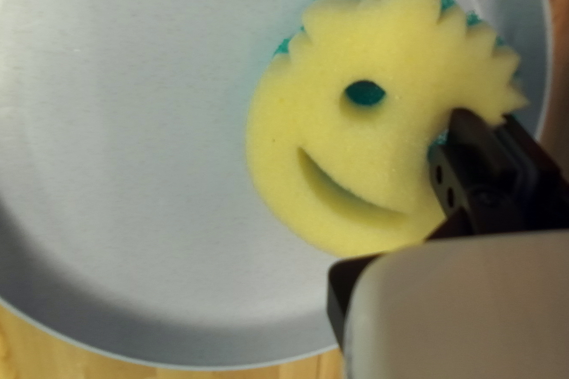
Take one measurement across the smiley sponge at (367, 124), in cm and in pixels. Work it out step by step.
Real size ≈ 9.4 cm
Endpoints: (292, 230), (453, 3)
Size in pixels = √((453 − 292)² + (230 − 3)²) = 278 px
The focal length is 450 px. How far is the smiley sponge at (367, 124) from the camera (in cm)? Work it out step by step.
Distance from the camera = focal length × real size ÷ size in pixels = 450 × 9.4 ÷ 278 = 15.2 cm
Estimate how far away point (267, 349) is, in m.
0.233
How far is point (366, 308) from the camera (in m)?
0.071
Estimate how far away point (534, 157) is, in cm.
12.1
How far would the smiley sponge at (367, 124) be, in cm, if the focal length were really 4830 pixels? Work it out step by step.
Distance from the camera = focal length × real size ÷ size in pixels = 4830 × 9.4 ÷ 278 = 163.3 cm
